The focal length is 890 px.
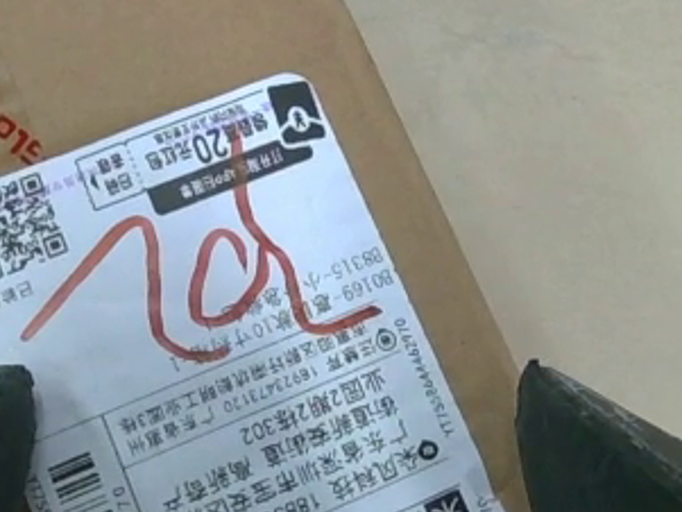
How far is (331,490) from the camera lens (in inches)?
6.24

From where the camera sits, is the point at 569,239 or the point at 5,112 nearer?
the point at 5,112

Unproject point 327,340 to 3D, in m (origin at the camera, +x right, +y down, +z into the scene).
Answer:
(-0.003, 0.016, 0.165)

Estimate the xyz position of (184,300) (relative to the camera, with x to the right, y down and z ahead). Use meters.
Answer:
(-0.029, 0.008, 0.163)

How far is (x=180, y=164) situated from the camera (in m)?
0.168

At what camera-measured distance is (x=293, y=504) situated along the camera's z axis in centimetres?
15.7

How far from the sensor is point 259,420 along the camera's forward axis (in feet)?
0.524

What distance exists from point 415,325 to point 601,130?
241 millimetres

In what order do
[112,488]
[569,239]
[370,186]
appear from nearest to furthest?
[112,488]
[370,186]
[569,239]

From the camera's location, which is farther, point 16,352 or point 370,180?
point 370,180

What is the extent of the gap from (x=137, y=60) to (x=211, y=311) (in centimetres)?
5.1

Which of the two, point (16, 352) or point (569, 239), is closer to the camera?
point (16, 352)

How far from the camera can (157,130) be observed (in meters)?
0.169

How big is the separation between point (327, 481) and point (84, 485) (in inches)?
1.68

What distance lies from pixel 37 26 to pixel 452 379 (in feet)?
0.337

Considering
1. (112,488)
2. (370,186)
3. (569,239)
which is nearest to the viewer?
(112,488)

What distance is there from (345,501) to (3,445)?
61mm

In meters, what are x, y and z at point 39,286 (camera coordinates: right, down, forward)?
(-0.054, 0.006, 0.157)

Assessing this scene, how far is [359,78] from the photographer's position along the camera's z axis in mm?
180

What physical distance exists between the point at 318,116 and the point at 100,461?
0.253 feet

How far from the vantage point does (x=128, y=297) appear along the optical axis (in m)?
0.161

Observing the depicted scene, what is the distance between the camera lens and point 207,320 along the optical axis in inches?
6.40

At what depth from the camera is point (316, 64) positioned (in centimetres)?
17.9
